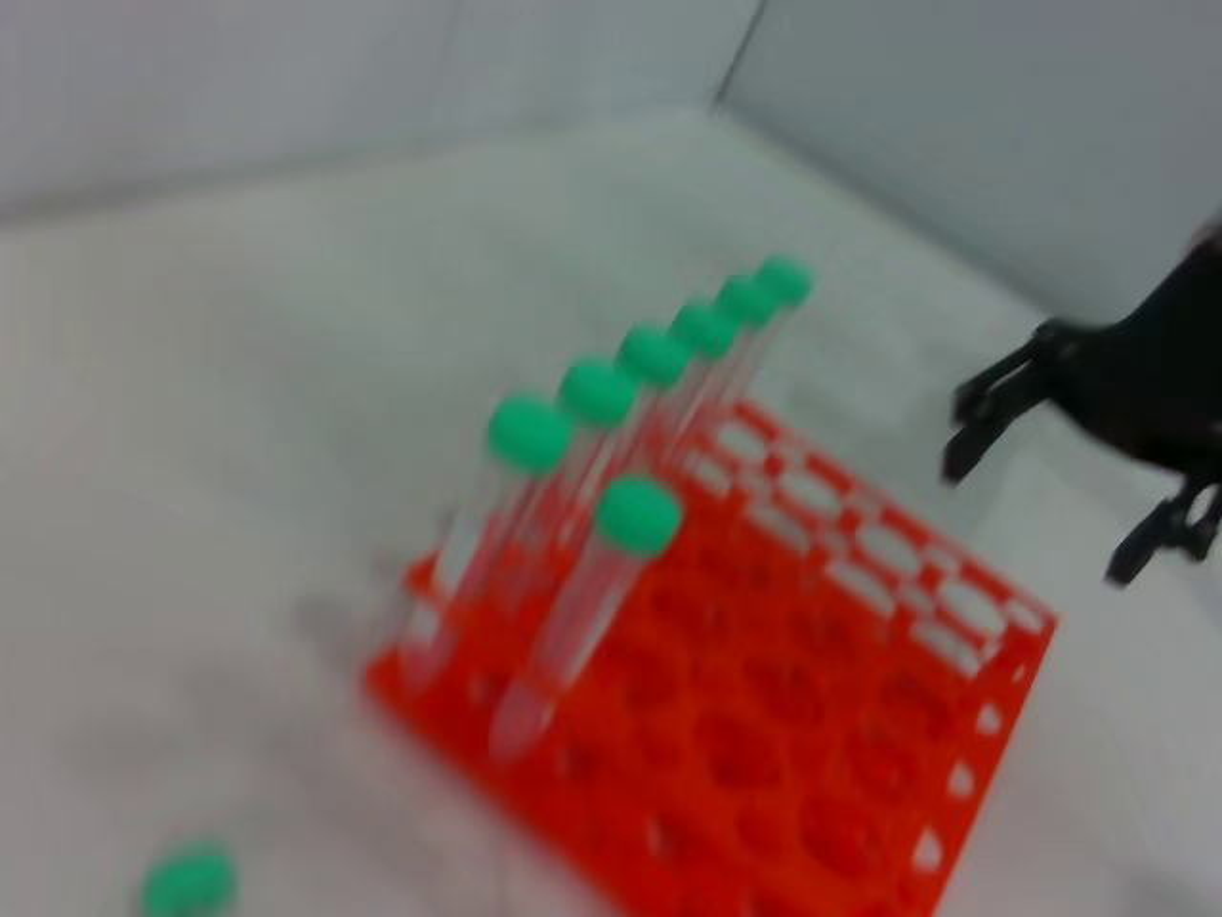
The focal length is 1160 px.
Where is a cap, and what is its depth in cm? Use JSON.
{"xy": [638, 516], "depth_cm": 28.4}
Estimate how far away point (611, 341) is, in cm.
58.4
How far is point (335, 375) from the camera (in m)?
0.47
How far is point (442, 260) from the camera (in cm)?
57.8
